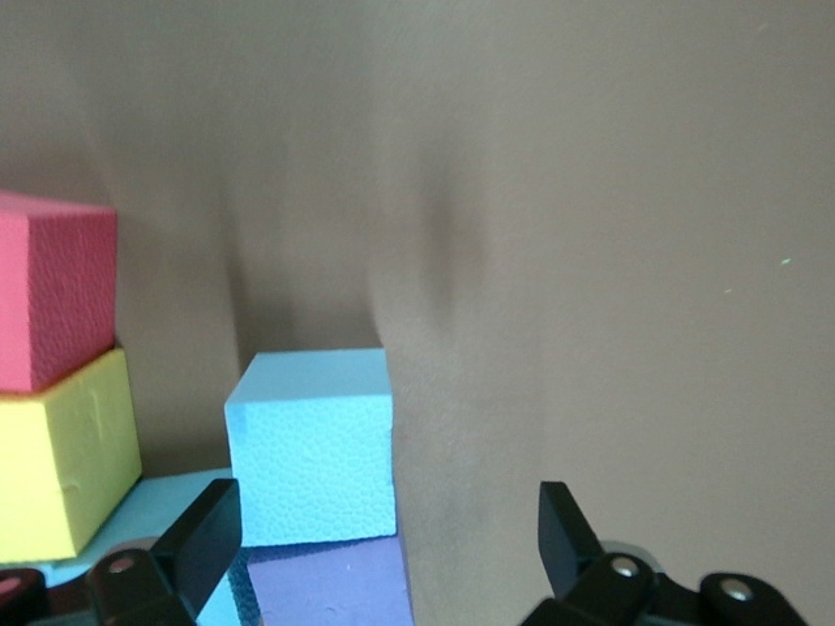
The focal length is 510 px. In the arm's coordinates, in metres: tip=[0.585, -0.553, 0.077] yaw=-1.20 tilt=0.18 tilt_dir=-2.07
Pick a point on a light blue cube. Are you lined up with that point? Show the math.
Light blue cube: pixel (313, 459)
Where the gripper would land: (386, 480)
Error right in the picture ~ -0.025 m
Error up in the picture ~ 0.011 m
Picture right, in the arm's axes = (cos(yaw), sin(yaw)) = (cos(-1.20), sin(-1.20)) = (0.362, -0.932)
Picture up, in the arm's axes = (-sin(yaw), cos(yaw)) = (0.932, 0.362)
Move = error right * picture right + error up * picture up = -0.025 * (0.362, -0.932) + 0.011 * (0.932, 0.362) = (0.001, 0.027) m
Target = tip + move = (0.585, -0.553) + (0.001, 0.027) = (0.586, -0.526) m
Length of the move = sqrt(0.001**2 + 0.027**2) = 0.027 m
Lined up (within 0.02 m)? 0.027 >= 0.02, so no
